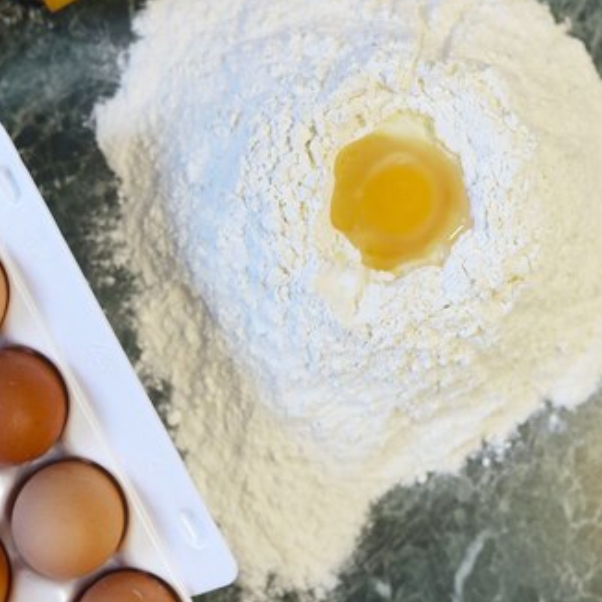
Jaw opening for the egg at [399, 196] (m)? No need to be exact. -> Roughly 0.05 m.
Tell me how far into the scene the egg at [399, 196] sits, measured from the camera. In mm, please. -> It's 675 mm away.
